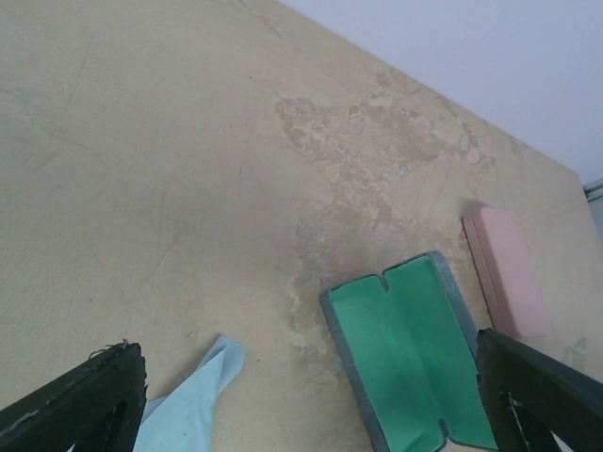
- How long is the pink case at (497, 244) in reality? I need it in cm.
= 15.9
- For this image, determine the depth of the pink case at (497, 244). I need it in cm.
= 44.7
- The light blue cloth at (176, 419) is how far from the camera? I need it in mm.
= 239
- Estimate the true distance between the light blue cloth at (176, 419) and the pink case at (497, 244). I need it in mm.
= 396
